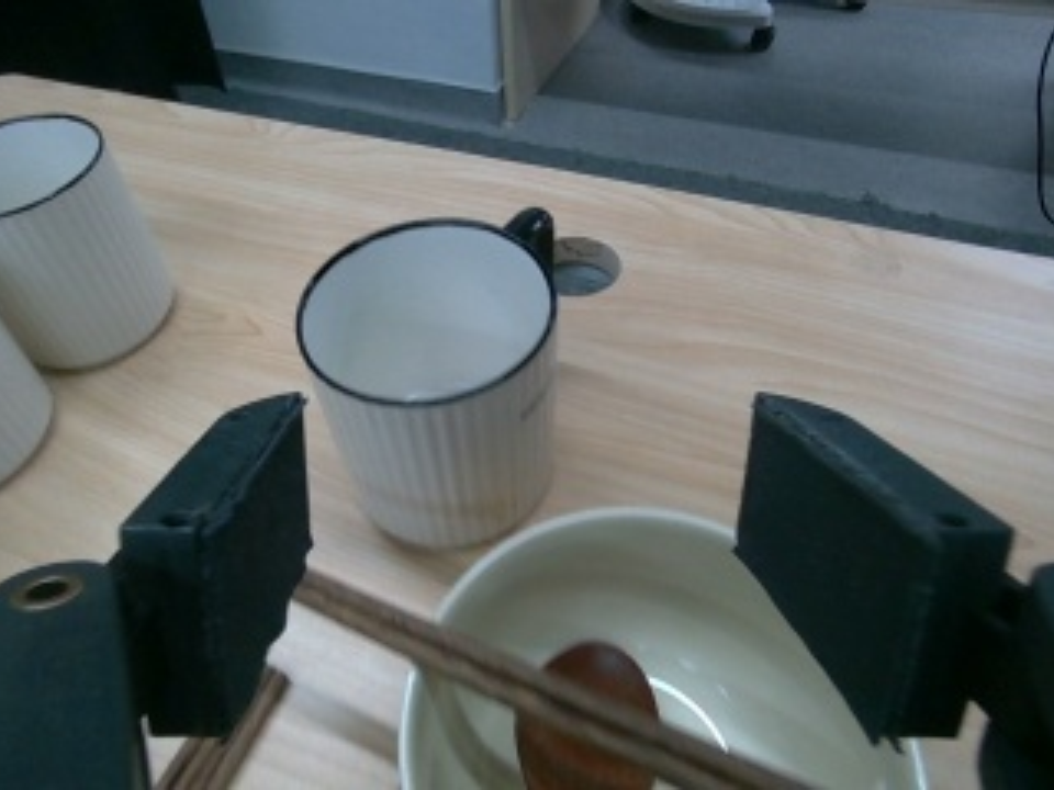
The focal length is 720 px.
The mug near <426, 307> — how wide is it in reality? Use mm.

76 millimeters

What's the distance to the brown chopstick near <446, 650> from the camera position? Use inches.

7 inches

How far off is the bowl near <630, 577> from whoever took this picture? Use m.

0.22 meters

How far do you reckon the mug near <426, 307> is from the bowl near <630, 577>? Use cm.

13 centimeters

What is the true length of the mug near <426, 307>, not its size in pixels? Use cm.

12 centimeters

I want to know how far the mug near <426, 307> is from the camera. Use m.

0.29 meters

